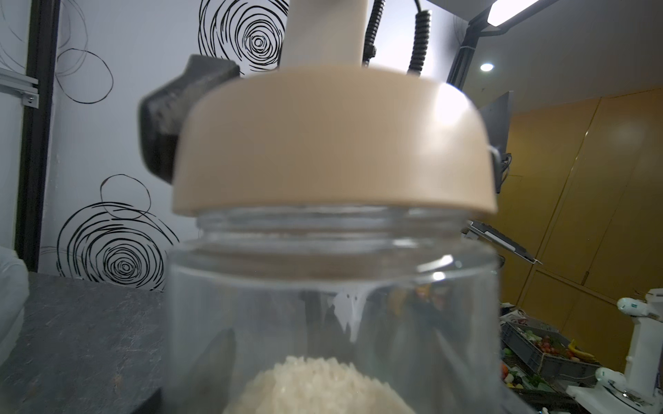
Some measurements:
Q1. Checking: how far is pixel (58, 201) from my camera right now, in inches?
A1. ~23.5 inches

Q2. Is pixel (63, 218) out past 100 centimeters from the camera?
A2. no

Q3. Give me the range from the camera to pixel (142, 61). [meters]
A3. ~0.571 meters

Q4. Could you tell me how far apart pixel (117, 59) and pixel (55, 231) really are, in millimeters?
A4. ~451 millimeters

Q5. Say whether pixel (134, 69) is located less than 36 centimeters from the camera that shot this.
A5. no

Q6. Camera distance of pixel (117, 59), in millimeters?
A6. ~562 millimeters

